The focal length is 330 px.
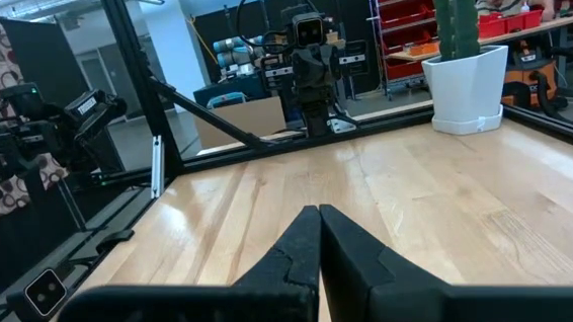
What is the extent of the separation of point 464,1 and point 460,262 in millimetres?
469

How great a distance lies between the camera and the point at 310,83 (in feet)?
1.834

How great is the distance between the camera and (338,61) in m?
0.536

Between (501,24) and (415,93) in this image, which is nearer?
(501,24)

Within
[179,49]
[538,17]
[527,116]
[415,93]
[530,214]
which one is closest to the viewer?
[530,214]

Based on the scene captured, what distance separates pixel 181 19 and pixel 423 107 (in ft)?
14.353

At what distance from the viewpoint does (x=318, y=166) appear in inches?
25.03

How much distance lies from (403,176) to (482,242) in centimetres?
18.8

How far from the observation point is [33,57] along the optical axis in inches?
92.25

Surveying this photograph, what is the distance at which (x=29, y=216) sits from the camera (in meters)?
2.088

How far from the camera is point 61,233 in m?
2.298

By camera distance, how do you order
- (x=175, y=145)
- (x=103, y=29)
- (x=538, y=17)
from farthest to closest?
(x=103, y=29) > (x=538, y=17) > (x=175, y=145)

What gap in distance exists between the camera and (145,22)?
14.477 feet

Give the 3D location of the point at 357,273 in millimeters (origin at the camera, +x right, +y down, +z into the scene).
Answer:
(14, 22, 64)

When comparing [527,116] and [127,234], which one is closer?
[127,234]

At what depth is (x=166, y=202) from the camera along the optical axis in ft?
2.125

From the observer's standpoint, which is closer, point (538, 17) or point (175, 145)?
point (175, 145)

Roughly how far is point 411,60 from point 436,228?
274.2cm

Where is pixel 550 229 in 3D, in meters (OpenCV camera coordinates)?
(0.269, 0.070, 0.331)

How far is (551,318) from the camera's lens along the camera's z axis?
35 mm

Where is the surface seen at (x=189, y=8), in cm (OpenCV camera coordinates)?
(-128.7, -202.7, 432.1)

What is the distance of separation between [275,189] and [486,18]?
10.498 feet

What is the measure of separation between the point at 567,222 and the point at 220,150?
2.215 feet
